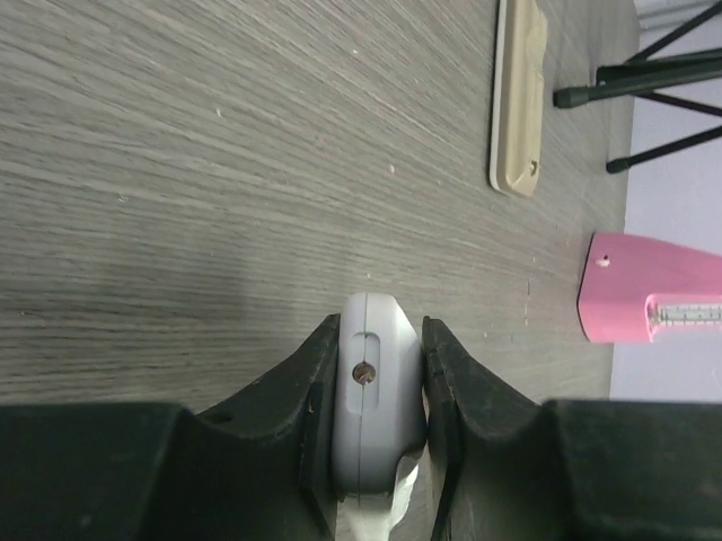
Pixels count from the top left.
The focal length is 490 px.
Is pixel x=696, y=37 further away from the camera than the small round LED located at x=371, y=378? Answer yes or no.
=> yes
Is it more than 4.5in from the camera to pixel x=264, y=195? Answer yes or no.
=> yes
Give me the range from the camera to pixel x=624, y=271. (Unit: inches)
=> 20
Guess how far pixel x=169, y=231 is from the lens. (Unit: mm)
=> 147
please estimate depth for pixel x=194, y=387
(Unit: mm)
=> 156
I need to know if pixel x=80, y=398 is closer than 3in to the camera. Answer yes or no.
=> no
